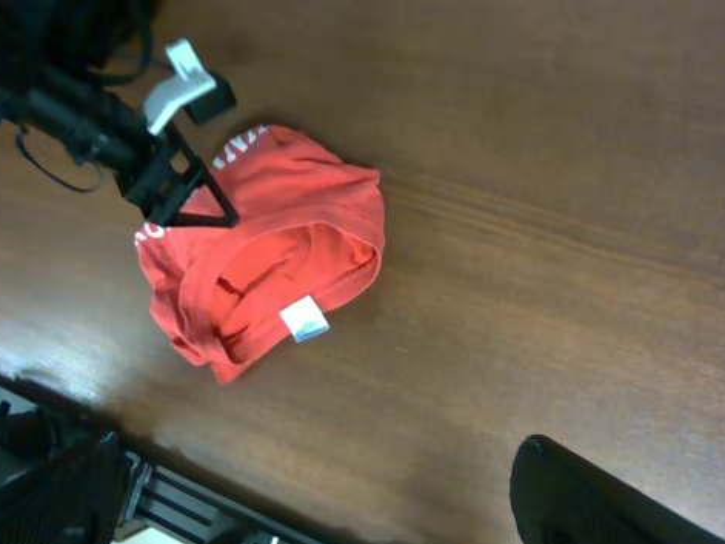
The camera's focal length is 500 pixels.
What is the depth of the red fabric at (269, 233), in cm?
50.6
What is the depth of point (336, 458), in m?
0.481
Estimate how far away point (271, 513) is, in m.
0.489
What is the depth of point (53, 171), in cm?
63.3
